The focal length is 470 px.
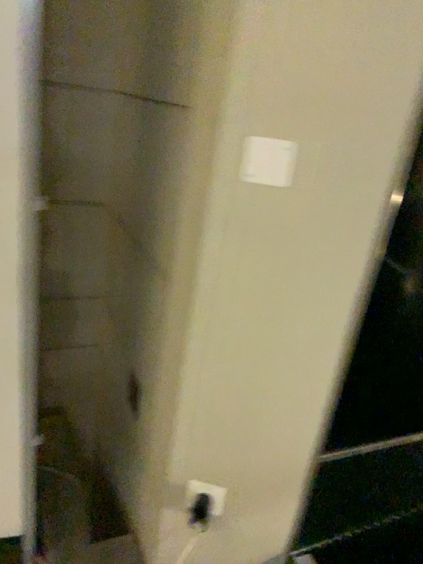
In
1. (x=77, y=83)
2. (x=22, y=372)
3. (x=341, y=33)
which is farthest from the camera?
(x=77, y=83)

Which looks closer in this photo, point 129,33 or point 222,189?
point 222,189

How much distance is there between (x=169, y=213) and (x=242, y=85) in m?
0.31

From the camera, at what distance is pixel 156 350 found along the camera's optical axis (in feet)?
3.47

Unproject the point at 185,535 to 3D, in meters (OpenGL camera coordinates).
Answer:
(-0.07, -0.66, -1.18)

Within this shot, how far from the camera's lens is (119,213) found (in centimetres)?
151

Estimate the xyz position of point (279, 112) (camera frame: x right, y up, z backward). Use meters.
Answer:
(0.13, 0.30, -0.85)

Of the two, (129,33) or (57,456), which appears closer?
(129,33)

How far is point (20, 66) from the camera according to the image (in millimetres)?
934

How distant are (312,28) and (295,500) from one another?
1088 mm

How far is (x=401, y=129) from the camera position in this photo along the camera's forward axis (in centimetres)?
88

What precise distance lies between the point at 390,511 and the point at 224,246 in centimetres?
103

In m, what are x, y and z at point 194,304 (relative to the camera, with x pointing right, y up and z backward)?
(-0.04, -0.06, -1.01)

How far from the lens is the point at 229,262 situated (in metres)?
0.96

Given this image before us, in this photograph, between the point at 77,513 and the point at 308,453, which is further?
the point at 77,513

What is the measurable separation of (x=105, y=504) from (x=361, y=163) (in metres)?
1.28

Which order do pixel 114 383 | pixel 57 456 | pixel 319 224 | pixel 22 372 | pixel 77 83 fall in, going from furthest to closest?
pixel 114 383 → pixel 57 456 → pixel 77 83 → pixel 22 372 → pixel 319 224

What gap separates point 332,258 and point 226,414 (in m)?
0.44

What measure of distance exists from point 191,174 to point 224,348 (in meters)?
0.39

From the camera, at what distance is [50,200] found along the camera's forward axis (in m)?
1.33

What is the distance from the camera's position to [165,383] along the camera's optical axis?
108cm

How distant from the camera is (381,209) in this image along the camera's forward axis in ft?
3.07

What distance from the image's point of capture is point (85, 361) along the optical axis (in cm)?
181
